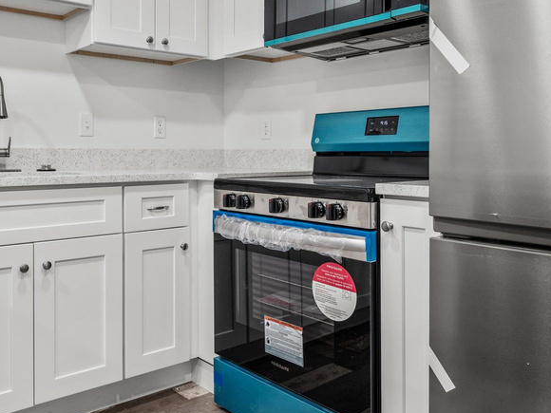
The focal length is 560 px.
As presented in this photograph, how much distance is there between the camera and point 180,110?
120 inches

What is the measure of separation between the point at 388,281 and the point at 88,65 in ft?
5.93

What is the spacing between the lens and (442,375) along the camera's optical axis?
1377 mm

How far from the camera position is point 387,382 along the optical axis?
68.4 inches

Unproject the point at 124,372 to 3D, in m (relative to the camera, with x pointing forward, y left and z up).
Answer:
(2.27, 0.61, -0.67)

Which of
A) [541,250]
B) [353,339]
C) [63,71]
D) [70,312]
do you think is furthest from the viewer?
[63,71]

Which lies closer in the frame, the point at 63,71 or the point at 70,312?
the point at 70,312

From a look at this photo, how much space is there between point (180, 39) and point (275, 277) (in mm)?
1331

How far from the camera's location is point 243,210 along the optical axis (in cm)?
212

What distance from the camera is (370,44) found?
2.28 metres

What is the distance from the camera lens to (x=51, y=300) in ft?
6.68

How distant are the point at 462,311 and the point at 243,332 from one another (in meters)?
1.05

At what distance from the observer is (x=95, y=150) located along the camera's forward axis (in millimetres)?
2686

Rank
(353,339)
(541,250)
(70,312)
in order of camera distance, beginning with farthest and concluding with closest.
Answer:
1. (70,312)
2. (353,339)
3. (541,250)

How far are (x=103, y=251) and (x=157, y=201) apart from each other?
31 cm

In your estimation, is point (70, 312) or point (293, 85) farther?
point (293, 85)

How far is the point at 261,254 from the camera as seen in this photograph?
2064mm

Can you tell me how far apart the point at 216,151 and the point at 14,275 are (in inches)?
59.1

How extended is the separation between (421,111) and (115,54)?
1.53 metres

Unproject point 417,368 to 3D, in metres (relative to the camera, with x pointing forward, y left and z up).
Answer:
(1.67, -0.40, -0.46)

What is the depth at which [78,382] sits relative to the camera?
83.7 inches

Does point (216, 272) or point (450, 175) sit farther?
point (216, 272)

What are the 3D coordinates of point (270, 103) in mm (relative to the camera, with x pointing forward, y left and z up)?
(2932, 31, 544)
